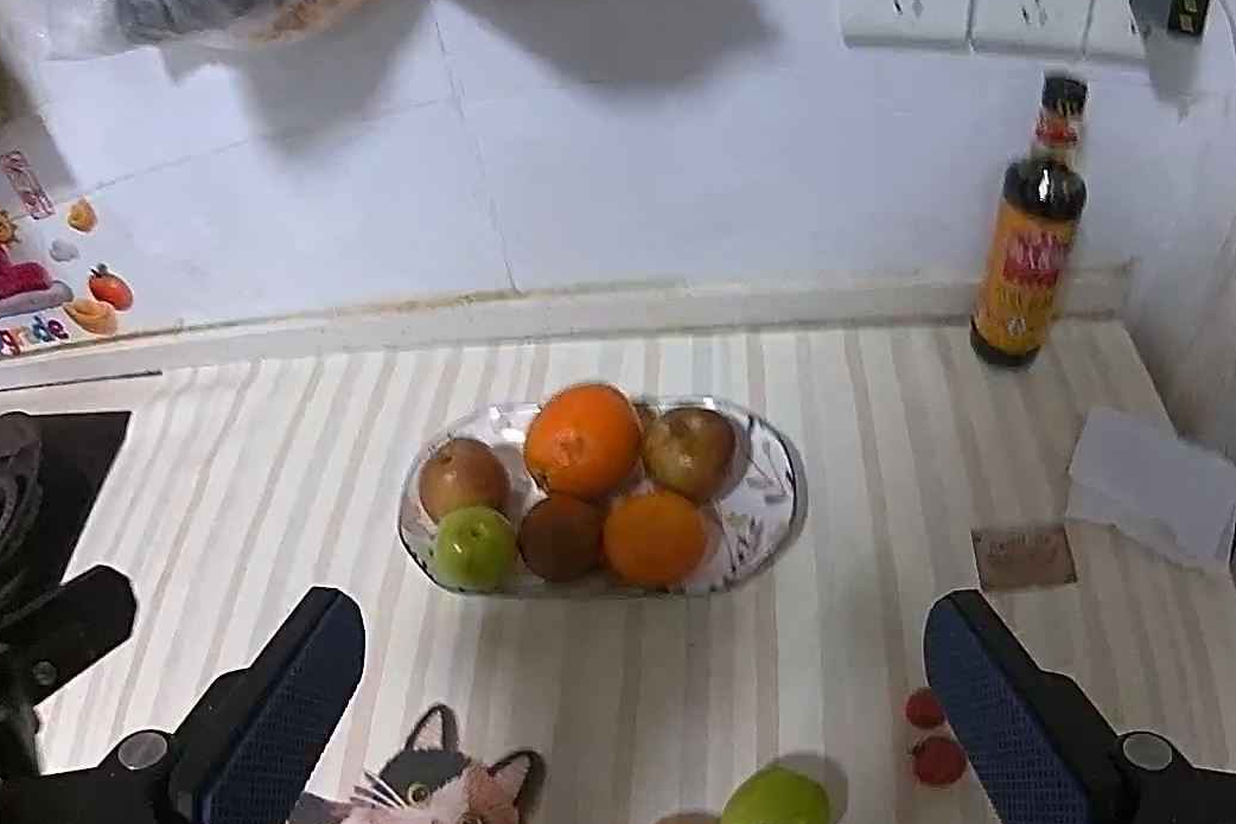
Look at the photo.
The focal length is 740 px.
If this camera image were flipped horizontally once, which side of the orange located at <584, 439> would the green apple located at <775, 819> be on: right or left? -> Left.
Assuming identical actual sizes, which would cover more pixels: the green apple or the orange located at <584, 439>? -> The green apple.
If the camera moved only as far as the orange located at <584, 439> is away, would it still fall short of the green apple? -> No.
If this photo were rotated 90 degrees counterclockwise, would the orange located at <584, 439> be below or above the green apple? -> Below.
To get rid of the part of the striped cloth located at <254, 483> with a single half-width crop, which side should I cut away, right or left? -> Left.
